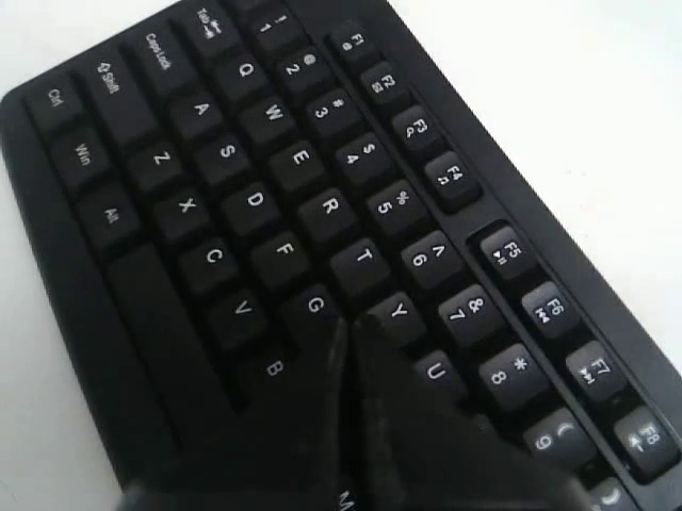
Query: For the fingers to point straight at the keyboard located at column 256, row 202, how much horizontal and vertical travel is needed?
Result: left by 2.7 centimetres, then up by 2.6 centimetres
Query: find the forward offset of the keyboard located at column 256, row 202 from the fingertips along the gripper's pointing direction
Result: roughly 5.4 centimetres
